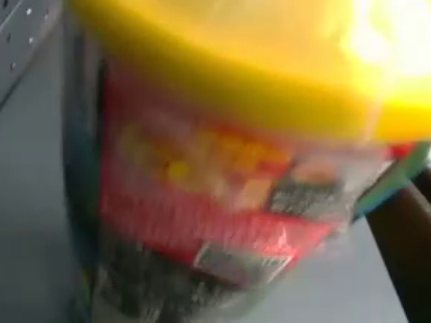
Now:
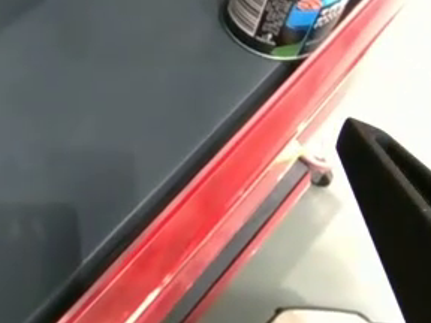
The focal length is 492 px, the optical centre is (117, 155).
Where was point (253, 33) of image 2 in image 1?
out of view
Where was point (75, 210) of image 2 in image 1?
out of view
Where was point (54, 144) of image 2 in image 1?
out of view
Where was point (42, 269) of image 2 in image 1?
out of view
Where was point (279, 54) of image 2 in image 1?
out of view
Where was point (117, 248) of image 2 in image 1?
out of view
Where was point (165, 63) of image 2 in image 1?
out of view
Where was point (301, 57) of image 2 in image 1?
out of view
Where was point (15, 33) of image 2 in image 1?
out of view
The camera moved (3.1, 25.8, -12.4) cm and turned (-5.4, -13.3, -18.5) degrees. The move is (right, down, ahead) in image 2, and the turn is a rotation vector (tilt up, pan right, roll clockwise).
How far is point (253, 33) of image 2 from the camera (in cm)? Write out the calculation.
In image 1: out of view, so can't triangulate
Depth by eye ≈ 28.0 cm
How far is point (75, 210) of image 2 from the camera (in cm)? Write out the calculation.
In image 1: out of view, so can't triangulate
Depth by eye ≈ 24.4 cm
